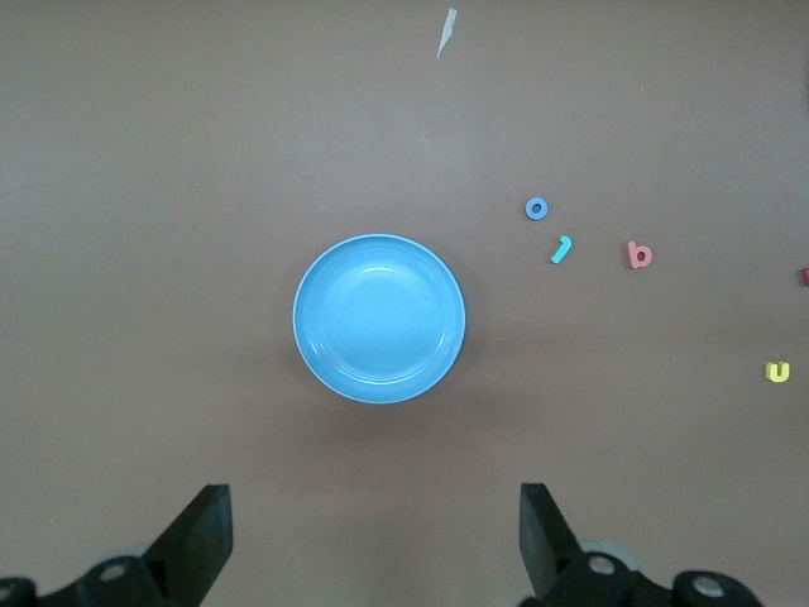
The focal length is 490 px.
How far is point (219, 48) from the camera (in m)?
0.543
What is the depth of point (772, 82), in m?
0.545
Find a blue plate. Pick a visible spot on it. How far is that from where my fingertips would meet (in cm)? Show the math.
Where the fingertips would meet: at (377, 494), depth: about 16.4 cm
Blue plate: at (377, 312), depth: about 58.2 cm
Forward = object depth - fingertip depth = 58.2 - 16.4 = 41.8 cm
Right of the fingertips: about -2.7 cm
Down from the fingertips: about -5.8 cm
Straight-line distance = sqrt(forward^2 + right^2 + down^2) = sqrt(41.8^2 + (-2.7)^2 + (-5.8)^2) = 42.3 cm
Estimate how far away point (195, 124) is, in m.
0.554
